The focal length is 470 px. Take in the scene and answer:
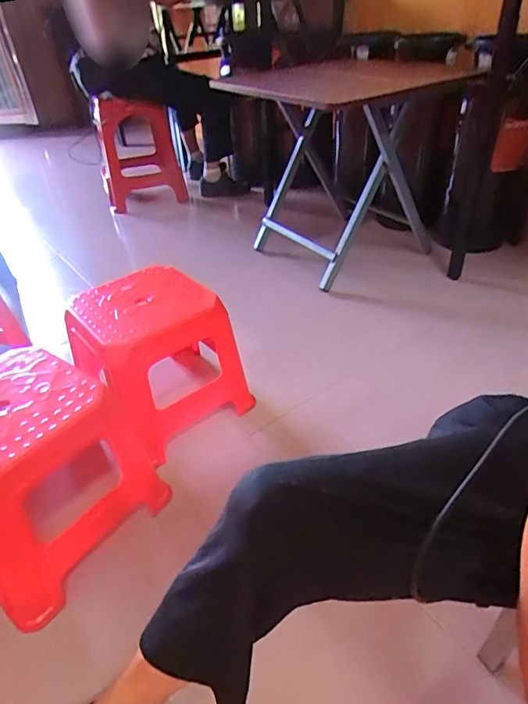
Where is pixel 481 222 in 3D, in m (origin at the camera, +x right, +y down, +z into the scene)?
(0.688, -0.409, 1.482)

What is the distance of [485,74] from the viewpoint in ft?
3.900

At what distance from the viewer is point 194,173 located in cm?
253.7

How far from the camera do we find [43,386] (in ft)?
2.375

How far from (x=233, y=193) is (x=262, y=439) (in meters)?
1.607

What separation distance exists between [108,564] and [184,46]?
2211 millimetres

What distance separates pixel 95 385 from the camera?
720 millimetres

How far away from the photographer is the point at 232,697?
43.4cm

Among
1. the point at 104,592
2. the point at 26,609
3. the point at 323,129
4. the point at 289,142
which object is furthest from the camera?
the point at 289,142

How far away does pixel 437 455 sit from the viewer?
1.274 feet

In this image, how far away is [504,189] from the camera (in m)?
1.434

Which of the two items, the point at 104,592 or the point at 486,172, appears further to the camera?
the point at 486,172

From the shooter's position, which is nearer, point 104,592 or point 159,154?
point 104,592

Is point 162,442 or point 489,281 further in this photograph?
point 489,281

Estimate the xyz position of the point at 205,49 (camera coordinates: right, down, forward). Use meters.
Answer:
(-0.294, -1.509, 2.337)

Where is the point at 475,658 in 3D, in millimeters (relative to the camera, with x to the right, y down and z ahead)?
(279, 405, 619)

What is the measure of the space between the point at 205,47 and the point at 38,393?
2.272 m

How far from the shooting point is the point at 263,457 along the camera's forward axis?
1.013m

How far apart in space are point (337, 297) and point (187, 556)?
0.808 meters

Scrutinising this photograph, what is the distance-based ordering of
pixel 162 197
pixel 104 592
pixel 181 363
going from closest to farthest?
pixel 104 592, pixel 181 363, pixel 162 197

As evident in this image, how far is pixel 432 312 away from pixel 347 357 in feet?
1.144

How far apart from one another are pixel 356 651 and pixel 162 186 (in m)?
2.010

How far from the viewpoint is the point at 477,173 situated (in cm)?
144.1
